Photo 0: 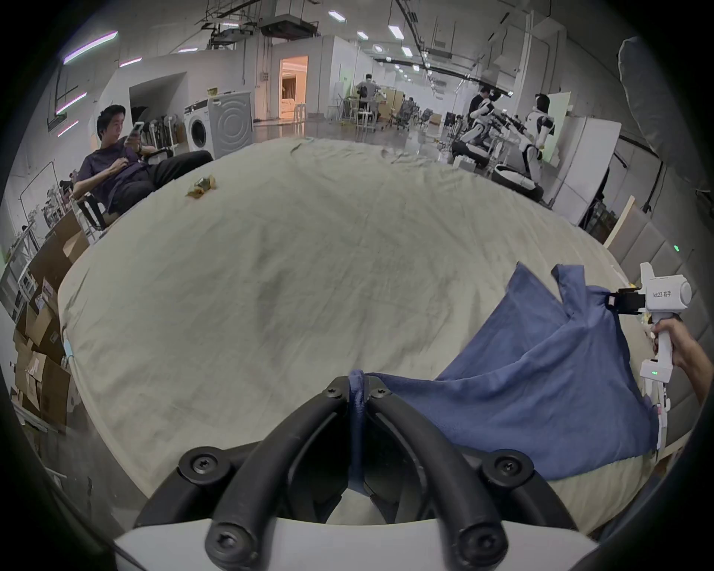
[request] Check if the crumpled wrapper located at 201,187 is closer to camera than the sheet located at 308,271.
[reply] Nope.
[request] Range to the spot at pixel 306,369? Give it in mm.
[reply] 177
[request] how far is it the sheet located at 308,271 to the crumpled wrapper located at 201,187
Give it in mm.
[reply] 409
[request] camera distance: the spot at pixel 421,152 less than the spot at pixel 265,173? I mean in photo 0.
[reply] Nope.
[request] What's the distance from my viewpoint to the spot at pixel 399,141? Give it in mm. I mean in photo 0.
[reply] 3566
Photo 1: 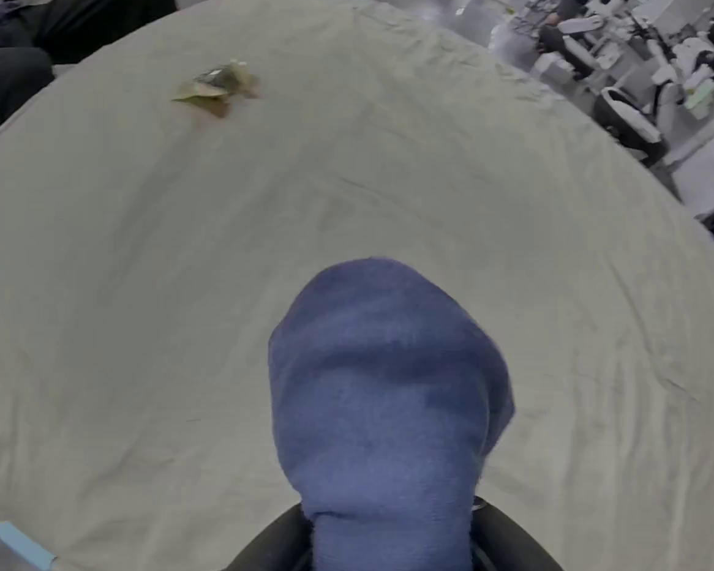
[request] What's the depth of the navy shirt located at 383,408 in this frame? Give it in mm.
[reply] 75
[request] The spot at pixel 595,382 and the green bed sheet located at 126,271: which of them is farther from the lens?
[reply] spot at pixel 595,382
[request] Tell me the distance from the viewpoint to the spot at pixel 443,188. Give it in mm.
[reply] 369
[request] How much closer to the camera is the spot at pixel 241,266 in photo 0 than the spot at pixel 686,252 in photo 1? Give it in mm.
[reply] 349
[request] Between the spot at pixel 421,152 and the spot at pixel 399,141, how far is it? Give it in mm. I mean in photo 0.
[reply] 738
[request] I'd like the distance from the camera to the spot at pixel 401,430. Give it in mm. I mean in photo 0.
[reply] 63
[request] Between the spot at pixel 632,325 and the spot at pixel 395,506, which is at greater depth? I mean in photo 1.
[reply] spot at pixel 632,325
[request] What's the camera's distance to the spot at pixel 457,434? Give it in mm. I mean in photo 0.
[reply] 137
